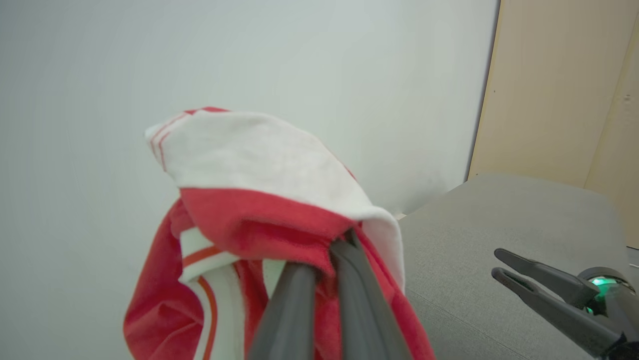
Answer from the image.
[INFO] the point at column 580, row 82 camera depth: 1026 millimetres
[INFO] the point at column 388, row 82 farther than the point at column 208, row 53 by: 394 millimetres
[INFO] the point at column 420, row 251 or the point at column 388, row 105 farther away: the point at column 388, row 105
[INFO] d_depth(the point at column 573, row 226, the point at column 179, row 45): 152 millimetres
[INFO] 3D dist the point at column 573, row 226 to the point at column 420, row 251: 428 millimetres
